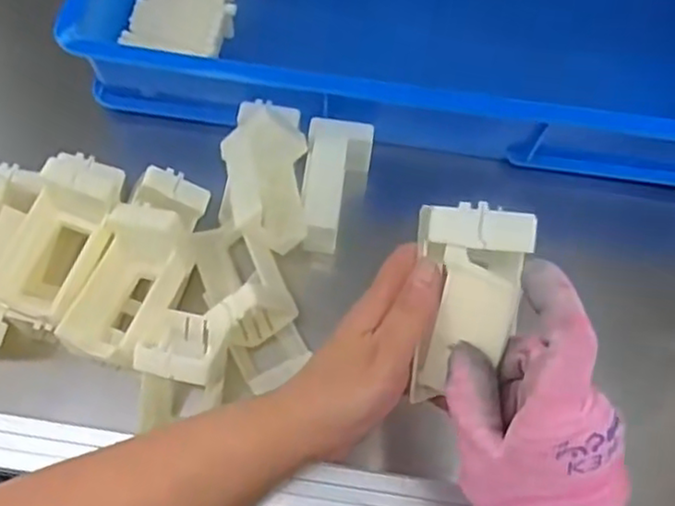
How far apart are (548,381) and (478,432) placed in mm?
43

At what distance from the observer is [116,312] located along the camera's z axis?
0.487 metres

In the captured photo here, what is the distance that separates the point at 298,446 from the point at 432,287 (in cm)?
9.8

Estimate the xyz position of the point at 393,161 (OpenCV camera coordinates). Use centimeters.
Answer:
(5.1, -8.3, 62.2)

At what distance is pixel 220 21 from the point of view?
61.7 cm

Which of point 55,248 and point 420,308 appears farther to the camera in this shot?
point 55,248

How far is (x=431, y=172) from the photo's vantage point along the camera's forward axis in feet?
2.054

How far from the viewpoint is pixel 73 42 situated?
0.537 m

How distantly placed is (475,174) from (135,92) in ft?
1.019

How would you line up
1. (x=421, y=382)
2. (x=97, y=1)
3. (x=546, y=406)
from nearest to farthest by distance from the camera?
(x=546, y=406), (x=421, y=382), (x=97, y=1)

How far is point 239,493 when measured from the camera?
316mm

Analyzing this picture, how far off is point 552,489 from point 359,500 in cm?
13.2

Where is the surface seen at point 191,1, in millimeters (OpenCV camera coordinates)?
(-133, -229, 625)

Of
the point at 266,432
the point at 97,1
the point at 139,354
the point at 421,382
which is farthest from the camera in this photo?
the point at 97,1

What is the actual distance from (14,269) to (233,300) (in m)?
0.153

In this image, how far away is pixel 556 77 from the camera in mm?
729

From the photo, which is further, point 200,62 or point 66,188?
point 200,62

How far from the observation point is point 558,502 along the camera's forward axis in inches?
10.95

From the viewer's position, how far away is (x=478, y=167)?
0.624m

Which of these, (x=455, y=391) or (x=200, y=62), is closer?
(x=455, y=391)

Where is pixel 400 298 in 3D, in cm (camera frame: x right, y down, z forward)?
(3.1, 2.2, 33.4)

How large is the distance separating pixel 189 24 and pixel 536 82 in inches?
14.30

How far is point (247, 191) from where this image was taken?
523mm
